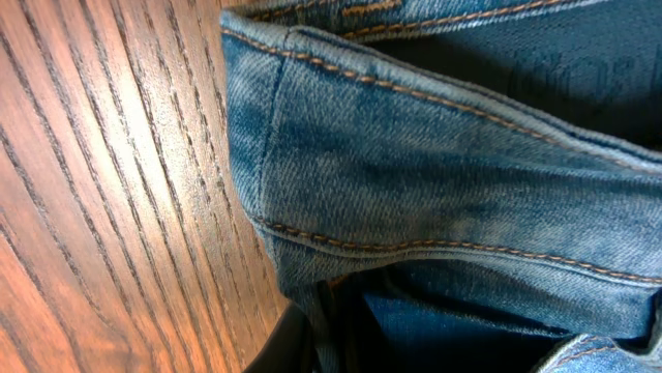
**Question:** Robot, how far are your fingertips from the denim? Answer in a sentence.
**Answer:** Right now, the denim is 0.056 m from the gripper tips.

